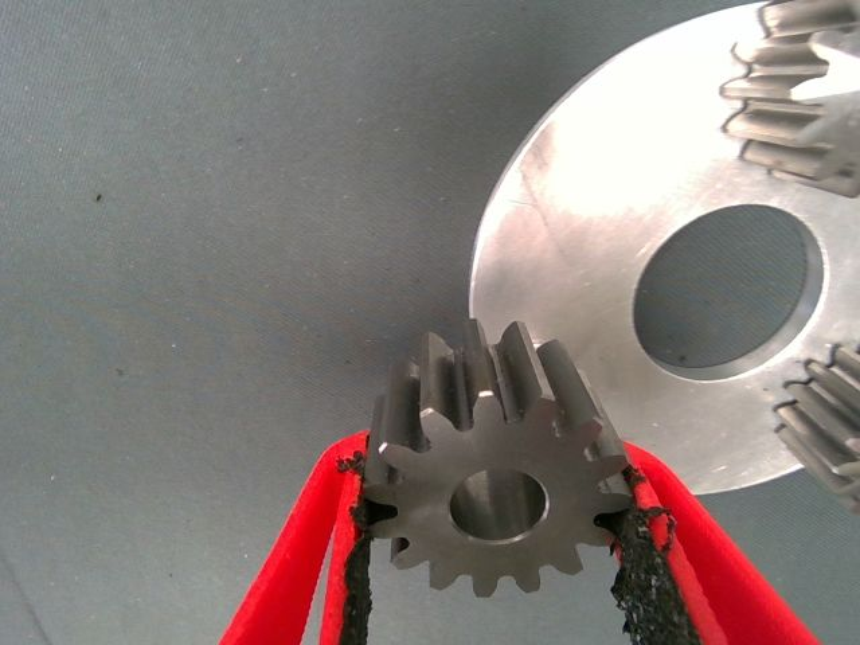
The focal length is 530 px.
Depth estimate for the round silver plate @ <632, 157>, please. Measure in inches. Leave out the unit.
4.9

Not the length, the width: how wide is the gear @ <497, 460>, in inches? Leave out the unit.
1.5

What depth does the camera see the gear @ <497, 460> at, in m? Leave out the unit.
0.076

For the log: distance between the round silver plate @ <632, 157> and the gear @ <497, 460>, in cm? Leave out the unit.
8.6

